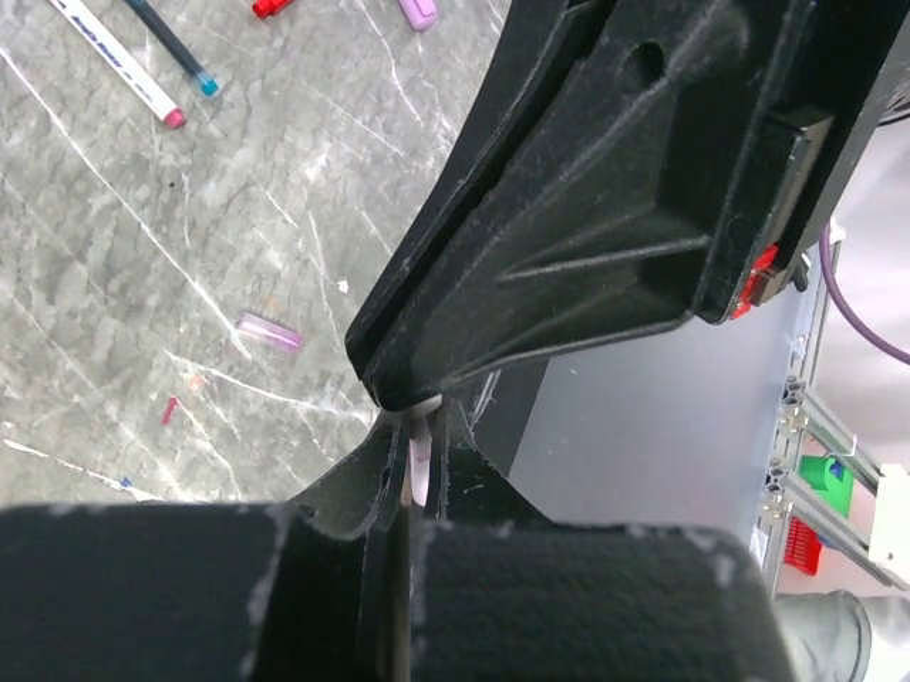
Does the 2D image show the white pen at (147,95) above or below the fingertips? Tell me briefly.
The white pen at (147,95) appears above the fingertips in the 2D image.
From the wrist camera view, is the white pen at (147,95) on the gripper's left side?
yes
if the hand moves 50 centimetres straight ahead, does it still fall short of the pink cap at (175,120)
no
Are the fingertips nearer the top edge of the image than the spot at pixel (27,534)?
Yes.
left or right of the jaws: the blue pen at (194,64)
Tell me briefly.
Horizontally, the blue pen at (194,64) is offset from the gripper to the left.
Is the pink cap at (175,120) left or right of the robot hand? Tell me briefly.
With respect to the fingers, the pink cap at (175,120) is located on the left.
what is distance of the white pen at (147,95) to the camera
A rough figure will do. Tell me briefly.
The range from the camera to the white pen at (147,95) is 33 centimetres.
